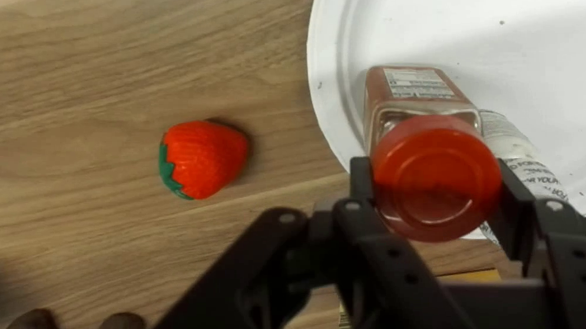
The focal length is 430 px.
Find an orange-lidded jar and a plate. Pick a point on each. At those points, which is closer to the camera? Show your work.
Orange-lidded jar: pixel (437, 176), depth ≈ 14.4 cm
Plate: pixel (555, 4), depth ≈ 23.5 cm
Comparison: 14.4 < 23.5
Closer to the camera: orange-lidded jar
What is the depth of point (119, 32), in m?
0.250
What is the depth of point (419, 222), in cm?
14.8
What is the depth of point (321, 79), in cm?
23.4
